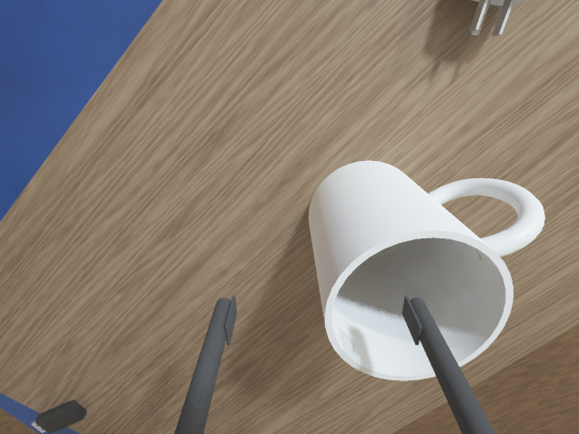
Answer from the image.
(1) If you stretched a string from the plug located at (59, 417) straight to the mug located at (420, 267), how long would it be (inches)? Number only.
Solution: 13.3
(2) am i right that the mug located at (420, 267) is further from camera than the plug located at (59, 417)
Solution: no
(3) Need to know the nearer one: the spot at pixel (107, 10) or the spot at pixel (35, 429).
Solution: spot at pixel (107, 10)
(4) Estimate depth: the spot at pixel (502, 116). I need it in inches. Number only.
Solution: 8.1
